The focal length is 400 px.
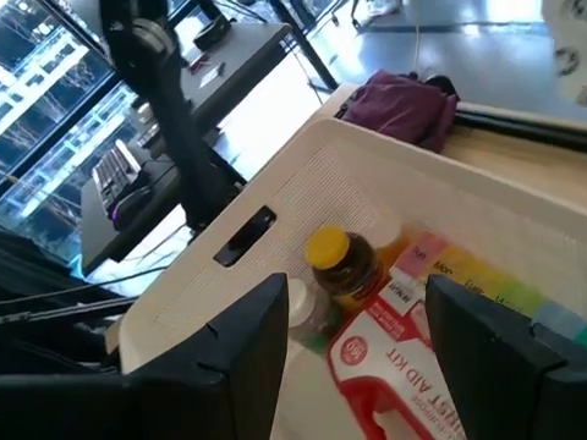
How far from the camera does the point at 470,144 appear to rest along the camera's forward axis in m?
0.56

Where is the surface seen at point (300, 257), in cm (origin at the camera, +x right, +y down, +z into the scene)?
(0.9, 4.3, 46.5)

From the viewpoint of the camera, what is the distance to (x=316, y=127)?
426 mm

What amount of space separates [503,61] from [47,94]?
3387 millimetres

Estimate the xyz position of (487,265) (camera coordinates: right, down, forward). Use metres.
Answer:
(0.162, 0.038, 0.319)

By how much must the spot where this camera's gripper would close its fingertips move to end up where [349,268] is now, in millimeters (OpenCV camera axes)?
(40, 32, 305)

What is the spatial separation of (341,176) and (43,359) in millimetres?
575

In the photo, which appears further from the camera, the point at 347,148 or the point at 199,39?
the point at 199,39

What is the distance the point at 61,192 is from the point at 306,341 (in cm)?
370.5

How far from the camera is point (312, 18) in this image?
343.4 centimetres

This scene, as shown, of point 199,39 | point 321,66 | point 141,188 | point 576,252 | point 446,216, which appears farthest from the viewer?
point 321,66

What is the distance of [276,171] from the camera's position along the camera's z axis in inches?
16.82

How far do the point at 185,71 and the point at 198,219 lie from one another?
802 millimetres

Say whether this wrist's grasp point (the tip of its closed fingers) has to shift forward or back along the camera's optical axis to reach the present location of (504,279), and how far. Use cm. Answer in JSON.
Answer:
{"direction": "forward", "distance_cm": 19.4}

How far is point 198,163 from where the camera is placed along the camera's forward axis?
608mm

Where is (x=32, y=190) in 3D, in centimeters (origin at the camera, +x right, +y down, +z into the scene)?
(-217.7, -25.1, 348.6)

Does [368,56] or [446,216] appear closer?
[446,216]

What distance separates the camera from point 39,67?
10.818 feet

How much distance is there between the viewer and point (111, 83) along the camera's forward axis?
3.44 meters

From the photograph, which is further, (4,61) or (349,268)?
(4,61)

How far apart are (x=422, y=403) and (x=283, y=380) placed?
0.22 metres

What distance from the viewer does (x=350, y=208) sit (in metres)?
0.47

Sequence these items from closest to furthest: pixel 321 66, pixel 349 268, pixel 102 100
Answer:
pixel 349 268 < pixel 321 66 < pixel 102 100

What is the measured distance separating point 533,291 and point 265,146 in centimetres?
273.7

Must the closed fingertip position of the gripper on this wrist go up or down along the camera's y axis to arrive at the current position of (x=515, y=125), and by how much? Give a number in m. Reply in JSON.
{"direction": "up", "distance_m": 0.148}

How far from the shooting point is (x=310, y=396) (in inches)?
17.97

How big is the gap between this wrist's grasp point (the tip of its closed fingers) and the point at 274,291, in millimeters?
28
